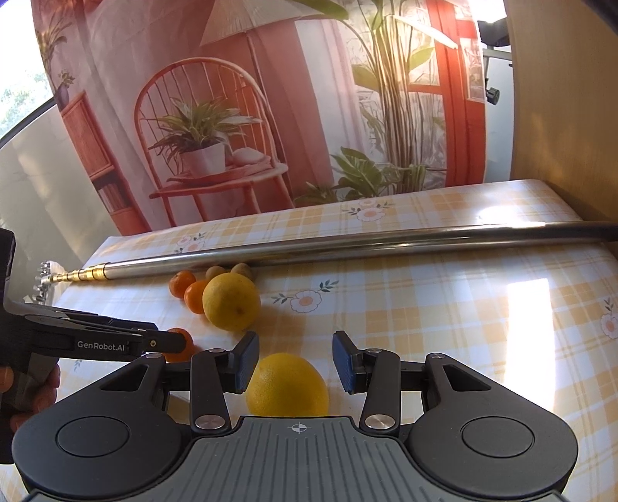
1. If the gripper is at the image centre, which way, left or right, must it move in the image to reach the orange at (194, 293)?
left
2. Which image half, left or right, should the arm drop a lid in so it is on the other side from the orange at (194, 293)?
right
